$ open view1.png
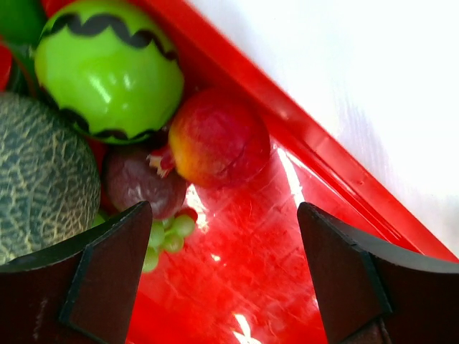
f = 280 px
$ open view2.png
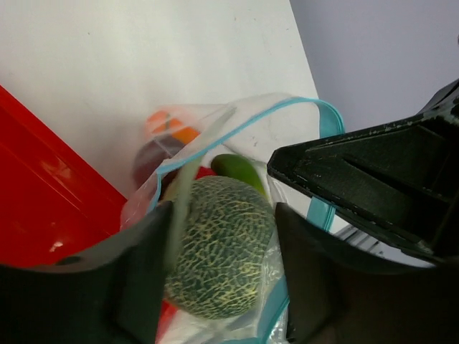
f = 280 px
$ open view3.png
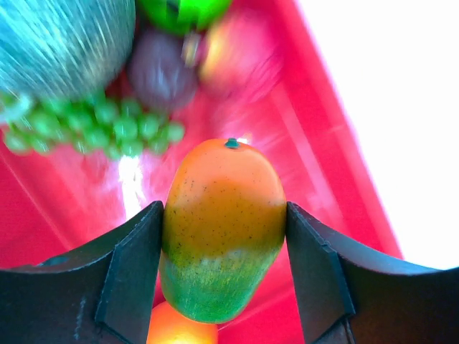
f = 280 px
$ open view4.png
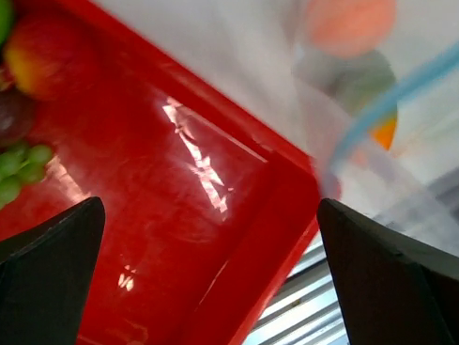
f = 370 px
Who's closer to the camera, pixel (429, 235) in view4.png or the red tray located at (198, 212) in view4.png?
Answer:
The red tray located at (198, 212) in view4.png
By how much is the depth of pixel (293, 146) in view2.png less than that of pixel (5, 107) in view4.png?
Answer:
119 mm
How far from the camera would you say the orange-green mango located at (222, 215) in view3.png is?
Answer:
Roughly 119 mm
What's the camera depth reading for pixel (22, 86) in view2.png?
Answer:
Roughly 301 mm
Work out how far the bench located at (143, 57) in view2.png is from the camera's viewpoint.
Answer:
Roughly 401 mm
